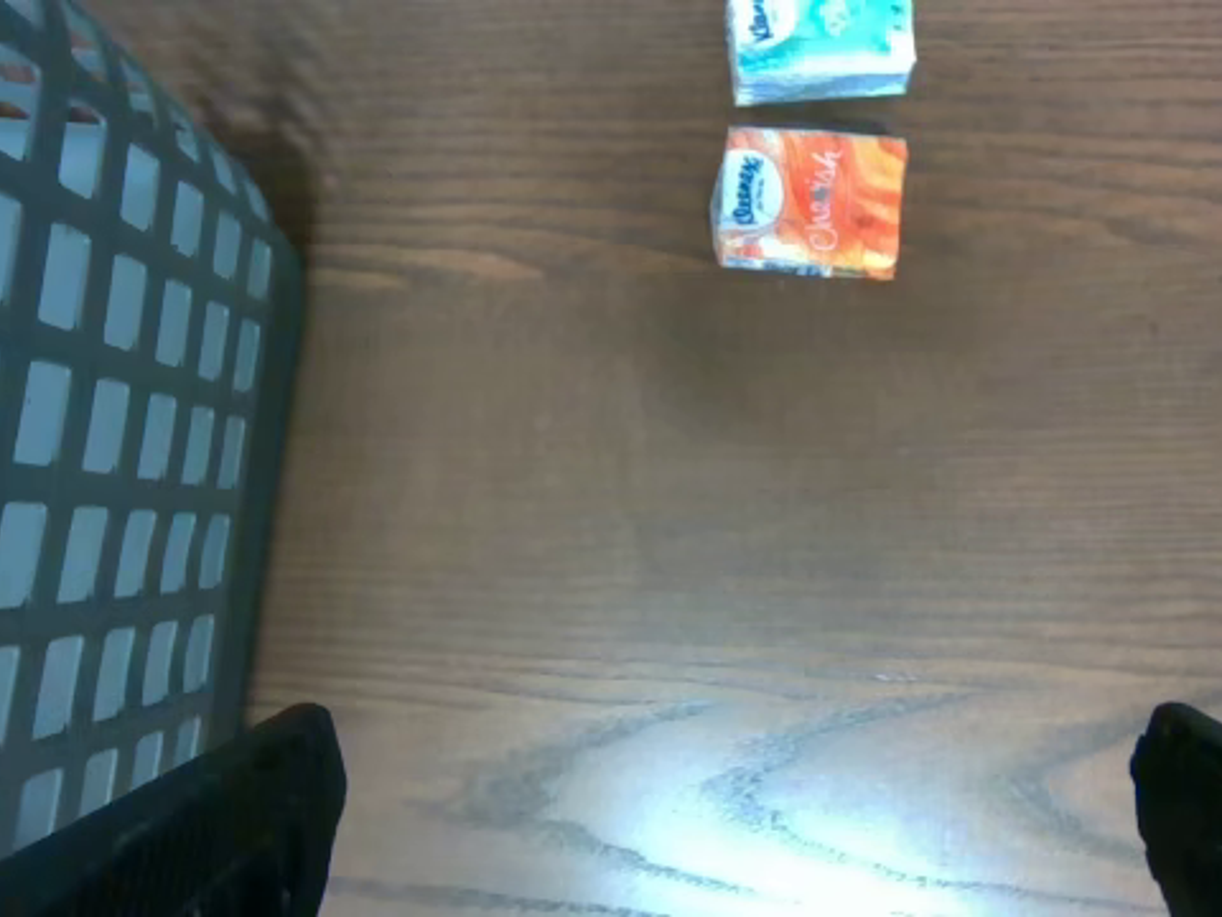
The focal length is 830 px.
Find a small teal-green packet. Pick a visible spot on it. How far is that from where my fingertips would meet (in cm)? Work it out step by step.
Where the fingertips would meet: at (720, 753), depth ≈ 9.5 cm
Small teal-green packet: at (815, 49), depth ≈ 33.3 cm
Ahead = object depth - fingertip depth = 33.3 - 9.5 = 23.8 cm
Right of the fingertips ≈ 3.6 cm
Down from the fingertips ≈ -20.0 cm
Straight-line distance = √(ahead² + right² + down²) = √(23.8² + 3.6² + (-20.0)²) = 31.3 cm
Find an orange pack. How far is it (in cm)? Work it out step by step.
Pixel: (810, 182)
Opposite edges: (716, 194), (899, 211)
Apparent size = √((899 - 716)² + (211 - 194)²) = 184 px
Actual size ≈ 7.2 cm
Depth = focal length · actual size / apparent size = 830 · 7.2 / 184 = 32.5 cm
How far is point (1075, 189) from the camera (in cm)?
35.0
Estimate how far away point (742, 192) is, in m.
0.33
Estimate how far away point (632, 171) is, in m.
0.36
